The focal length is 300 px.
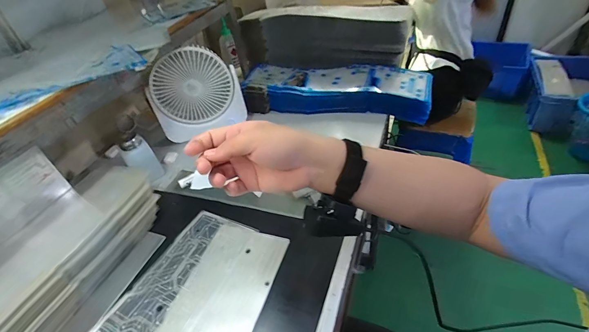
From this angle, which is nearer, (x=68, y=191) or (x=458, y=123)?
(x=68, y=191)

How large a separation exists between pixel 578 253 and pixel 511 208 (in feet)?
0.228

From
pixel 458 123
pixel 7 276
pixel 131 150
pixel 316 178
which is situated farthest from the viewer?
pixel 458 123

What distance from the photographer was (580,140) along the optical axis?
1.804m

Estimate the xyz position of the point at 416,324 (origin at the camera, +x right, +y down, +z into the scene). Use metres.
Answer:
(0.227, 0.294, 0.563)

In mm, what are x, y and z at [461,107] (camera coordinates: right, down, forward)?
(752, -262, 1366)

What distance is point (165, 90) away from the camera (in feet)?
2.098

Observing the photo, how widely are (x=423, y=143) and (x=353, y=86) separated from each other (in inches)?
30.12

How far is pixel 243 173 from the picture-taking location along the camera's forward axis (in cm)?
34.7

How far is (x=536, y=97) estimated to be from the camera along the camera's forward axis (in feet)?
6.809

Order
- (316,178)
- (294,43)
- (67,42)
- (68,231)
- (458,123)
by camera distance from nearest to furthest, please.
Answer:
(316,178), (68,231), (67,42), (294,43), (458,123)

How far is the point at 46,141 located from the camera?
2.107 feet

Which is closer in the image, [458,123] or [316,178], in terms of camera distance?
[316,178]

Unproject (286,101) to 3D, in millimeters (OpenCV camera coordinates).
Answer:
(-18, -157, 740)

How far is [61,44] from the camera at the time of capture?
0.645 meters

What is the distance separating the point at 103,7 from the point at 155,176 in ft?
1.442

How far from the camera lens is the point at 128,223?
0.483 m

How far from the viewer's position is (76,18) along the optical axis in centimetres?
67.2

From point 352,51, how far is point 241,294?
63.3cm

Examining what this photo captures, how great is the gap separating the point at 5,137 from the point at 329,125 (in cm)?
56.2

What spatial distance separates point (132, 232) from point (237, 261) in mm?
183

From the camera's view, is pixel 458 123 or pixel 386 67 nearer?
pixel 386 67

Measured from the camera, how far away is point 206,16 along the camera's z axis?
61.2 cm
